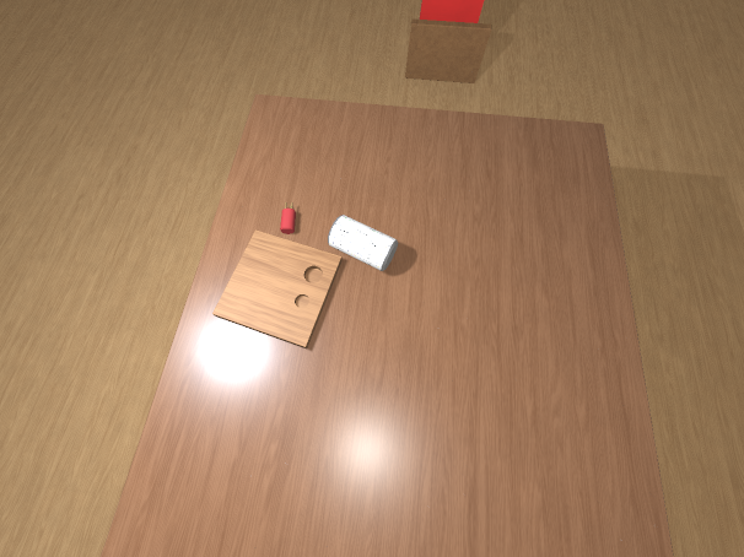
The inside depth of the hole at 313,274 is 0.013 m.
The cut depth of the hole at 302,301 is 0.009 m.
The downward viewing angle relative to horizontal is 69 deg.
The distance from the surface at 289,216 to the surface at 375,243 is 0.192 m.
